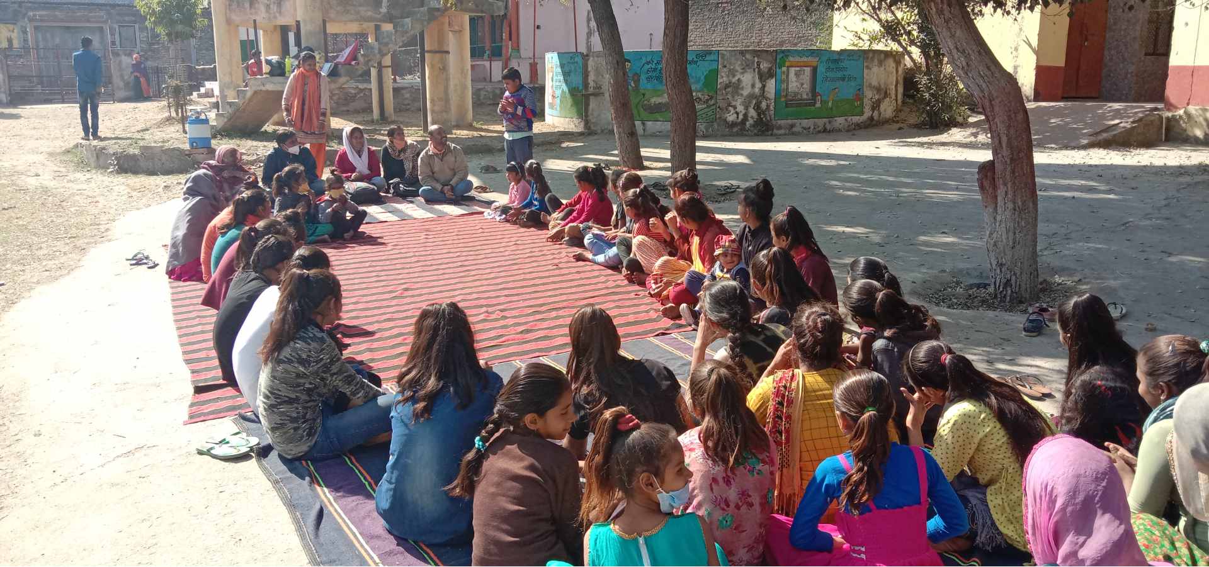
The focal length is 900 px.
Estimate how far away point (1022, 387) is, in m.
4.789
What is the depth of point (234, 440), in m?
4.305
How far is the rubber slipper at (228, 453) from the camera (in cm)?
420.3
